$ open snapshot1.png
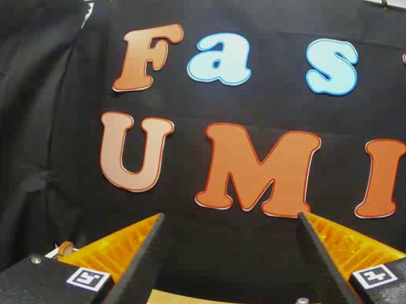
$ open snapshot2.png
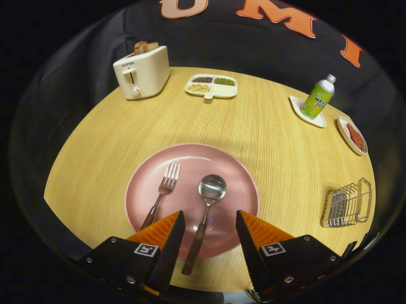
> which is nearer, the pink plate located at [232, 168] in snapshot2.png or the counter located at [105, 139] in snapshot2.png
the pink plate
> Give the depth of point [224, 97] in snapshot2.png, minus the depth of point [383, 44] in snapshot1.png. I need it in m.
-0.325m
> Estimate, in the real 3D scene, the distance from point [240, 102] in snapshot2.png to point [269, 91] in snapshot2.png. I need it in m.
0.185m
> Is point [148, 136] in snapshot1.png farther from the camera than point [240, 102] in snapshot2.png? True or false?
true
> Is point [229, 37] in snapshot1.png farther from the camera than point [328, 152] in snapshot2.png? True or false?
true
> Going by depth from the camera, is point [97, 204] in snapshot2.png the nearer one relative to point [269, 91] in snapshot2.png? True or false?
true
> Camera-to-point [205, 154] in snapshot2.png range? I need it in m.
0.253m
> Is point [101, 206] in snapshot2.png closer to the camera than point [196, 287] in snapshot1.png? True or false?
true
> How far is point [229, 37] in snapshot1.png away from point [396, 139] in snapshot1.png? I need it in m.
0.753m
